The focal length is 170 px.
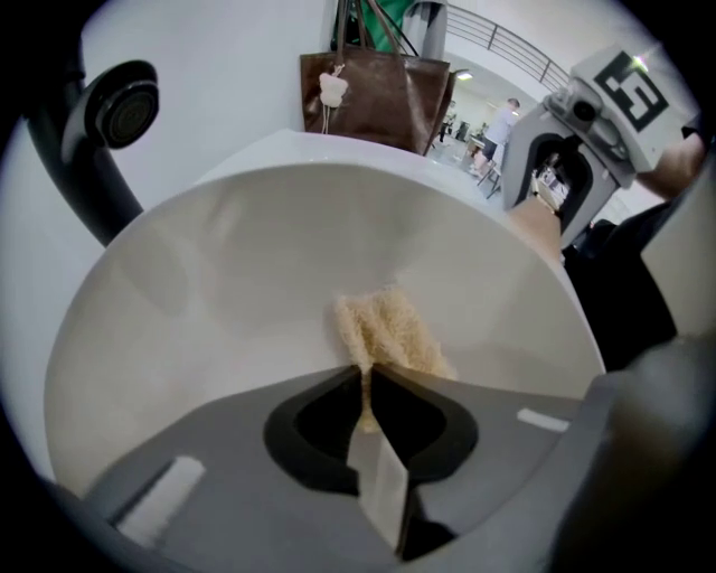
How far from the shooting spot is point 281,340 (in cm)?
11.0

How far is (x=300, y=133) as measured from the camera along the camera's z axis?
267mm

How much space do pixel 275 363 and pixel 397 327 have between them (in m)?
0.092

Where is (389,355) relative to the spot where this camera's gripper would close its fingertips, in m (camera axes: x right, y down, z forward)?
(0.013, -0.004, 0.004)

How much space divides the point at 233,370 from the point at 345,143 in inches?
14.74

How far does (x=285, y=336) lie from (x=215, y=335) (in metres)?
0.054

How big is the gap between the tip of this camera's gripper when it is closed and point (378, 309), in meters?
0.039

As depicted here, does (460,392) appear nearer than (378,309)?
Yes

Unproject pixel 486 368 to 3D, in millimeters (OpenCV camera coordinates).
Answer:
(99, 66, 107)

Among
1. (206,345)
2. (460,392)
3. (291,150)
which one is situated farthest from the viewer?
(291,150)

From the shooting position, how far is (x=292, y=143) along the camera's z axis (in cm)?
24.0

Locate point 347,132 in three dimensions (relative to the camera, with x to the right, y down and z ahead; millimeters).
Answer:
(-30, -379, 333)

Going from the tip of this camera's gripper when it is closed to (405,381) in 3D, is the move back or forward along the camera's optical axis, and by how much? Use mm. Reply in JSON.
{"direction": "back", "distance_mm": 32}

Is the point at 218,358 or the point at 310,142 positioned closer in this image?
the point at 218,358

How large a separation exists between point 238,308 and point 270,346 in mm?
35

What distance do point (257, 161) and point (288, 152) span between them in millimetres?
53

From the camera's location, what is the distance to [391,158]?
258 mm

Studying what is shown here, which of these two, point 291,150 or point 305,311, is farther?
point 291,150

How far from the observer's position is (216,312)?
98 mm

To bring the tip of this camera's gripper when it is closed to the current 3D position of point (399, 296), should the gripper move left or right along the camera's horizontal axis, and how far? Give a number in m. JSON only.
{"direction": "right", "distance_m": 0.023}

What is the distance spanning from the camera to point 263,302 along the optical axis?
0.109 metres

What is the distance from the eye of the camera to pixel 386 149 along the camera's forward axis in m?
0.274

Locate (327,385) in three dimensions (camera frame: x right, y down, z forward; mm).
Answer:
(-16, 51, 78)

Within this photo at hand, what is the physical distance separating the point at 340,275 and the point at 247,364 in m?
0.094

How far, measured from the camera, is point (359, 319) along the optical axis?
12.1 centimetres

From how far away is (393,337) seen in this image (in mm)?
119

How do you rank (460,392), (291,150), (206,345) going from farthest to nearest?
1. (291,150)
2. (206,345)
3. (460,392)
